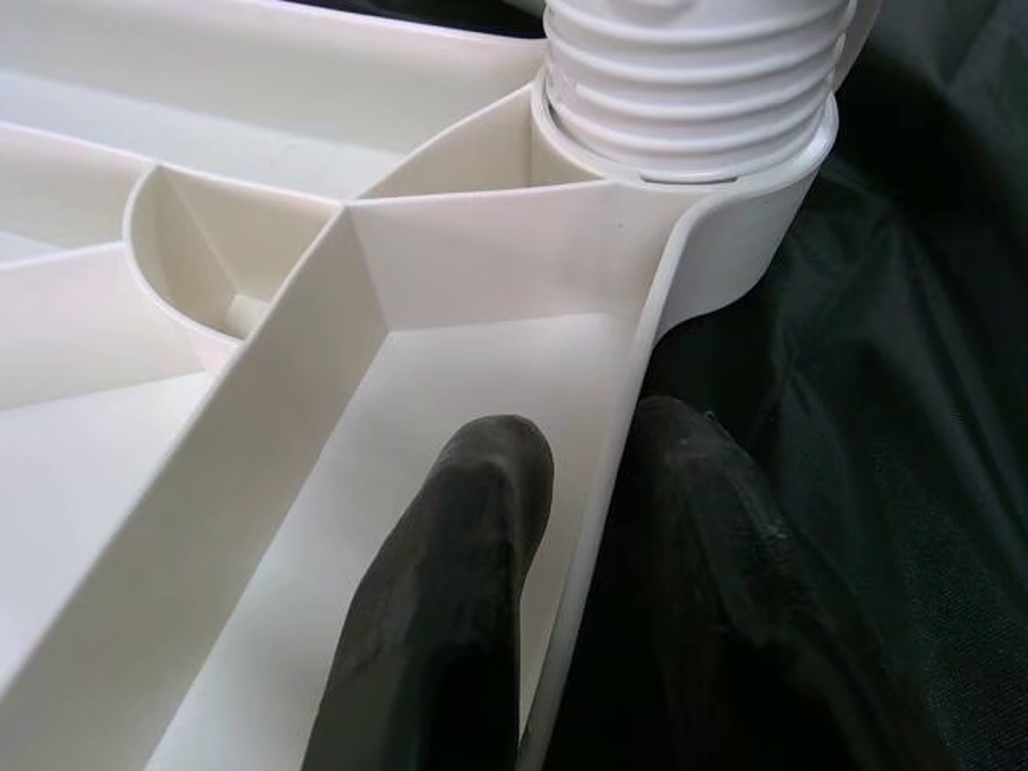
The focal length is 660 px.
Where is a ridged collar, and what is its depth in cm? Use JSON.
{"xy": [693, 81], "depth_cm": 10.4}
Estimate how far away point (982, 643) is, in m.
0.095
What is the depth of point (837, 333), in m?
0.125
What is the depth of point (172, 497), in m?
0.100
